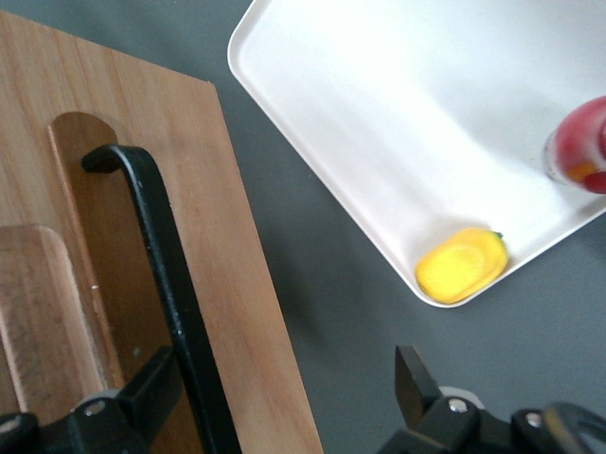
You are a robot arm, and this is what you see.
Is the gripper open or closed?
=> The gripper is open.
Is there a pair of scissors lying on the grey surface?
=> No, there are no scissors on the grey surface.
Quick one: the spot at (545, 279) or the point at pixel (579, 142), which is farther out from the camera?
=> The spot at (545, 279).
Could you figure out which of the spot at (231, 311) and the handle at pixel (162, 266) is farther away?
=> The spot at (231, 311).
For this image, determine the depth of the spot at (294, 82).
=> 16.1in.
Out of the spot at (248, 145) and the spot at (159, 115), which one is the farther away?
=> The spot at (248, 145).
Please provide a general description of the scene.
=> A white tray rests on a grey surface, holding a yellow object that resembles a pepper and a red, rounded object that is partly out of view. To the left is a wooden panel with a long black handle. Dark gripper parts are visible along the bottom edge of the photo.
